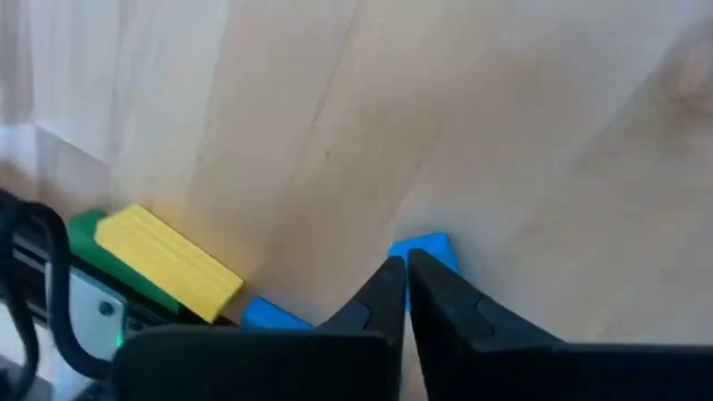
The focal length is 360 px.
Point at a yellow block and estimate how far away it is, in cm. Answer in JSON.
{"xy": [135, 235], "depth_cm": 18.9}
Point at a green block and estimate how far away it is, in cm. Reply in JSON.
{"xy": [90, 252], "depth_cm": 20.1}
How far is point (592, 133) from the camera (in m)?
0.12
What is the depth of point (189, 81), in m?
0.16
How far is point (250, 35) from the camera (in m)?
0.14
